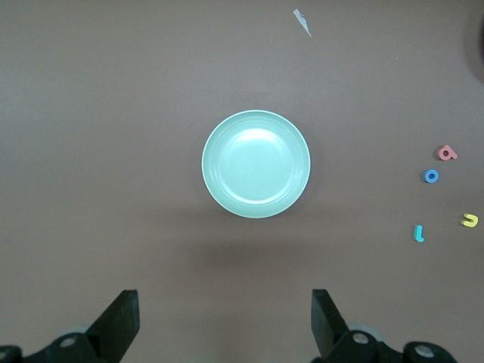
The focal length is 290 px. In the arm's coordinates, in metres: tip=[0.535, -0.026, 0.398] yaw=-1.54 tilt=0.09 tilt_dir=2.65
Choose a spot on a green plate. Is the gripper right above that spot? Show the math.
Green plate: pixel (255, 164)
Spot straight below the gripper: (248, 182)
Gap right in the image ≈ 0.013 m
Gap up in the image ≈ 0.034 m
Image right, in the arm's axes = (cos(yaw), sin(yaw)) = (cos(-1.54), sin(-1.54)) = (0.031, -1.000)
Image up, in the arm's axes = (-sin(yaw), cos(yaw)) = (1.000, 0.031)
Move = gap right · image right + gap up · image up = 0.013 · (0.031, -1.000) + 0.034 · (1.000, 0.031) = (0.034, -0.012) m
New position = tip + move = (0.535, -0.026) + (0.034, -0.012) = (0.569, -0.038) m
Length of the move = √(0.034² + (-0.012)²) = 0.036 m
Lined up (within 0.02 m)? 0.036 ≥ 0.02, so no
